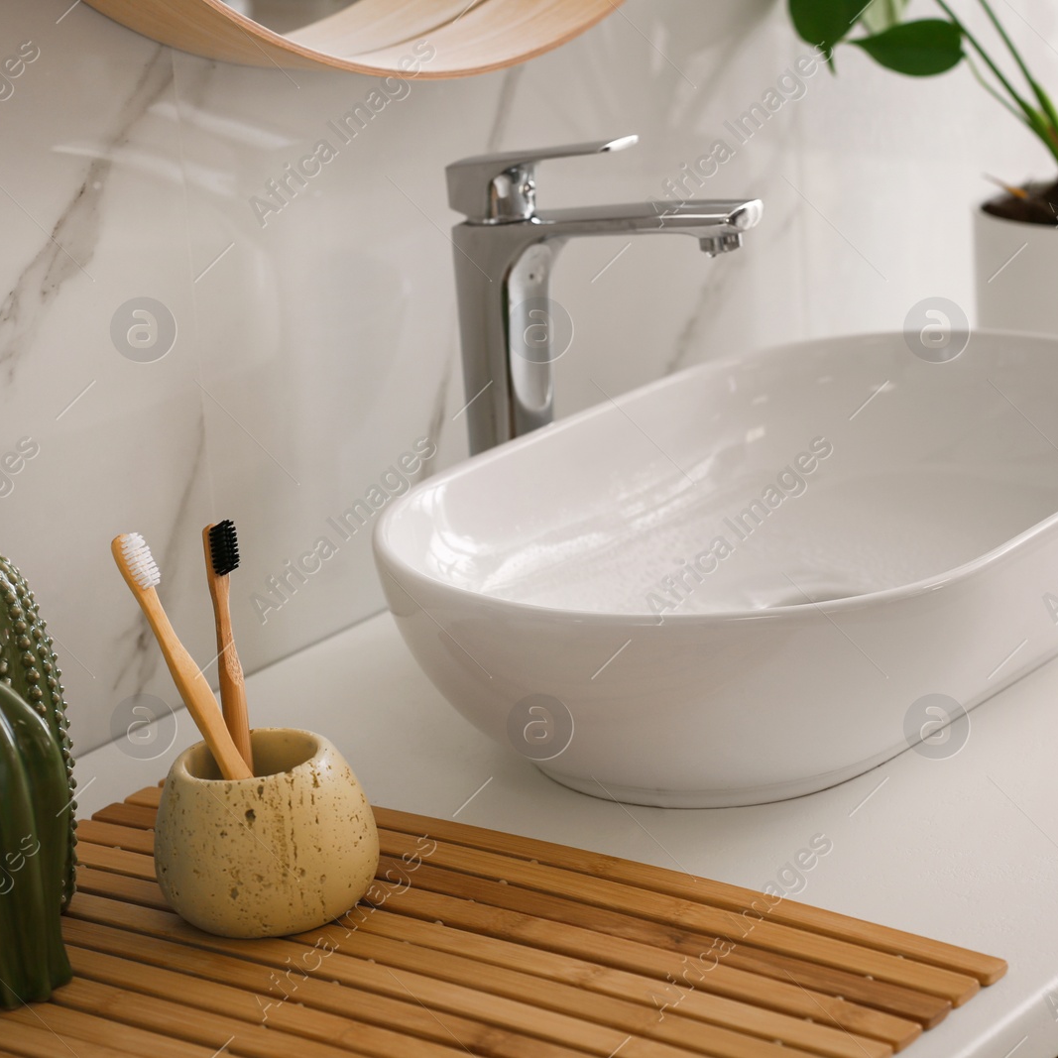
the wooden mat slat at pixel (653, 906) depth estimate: 105 centimetres
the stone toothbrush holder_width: 10 centimetres
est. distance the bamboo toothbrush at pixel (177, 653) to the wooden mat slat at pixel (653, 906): 24 centimetres
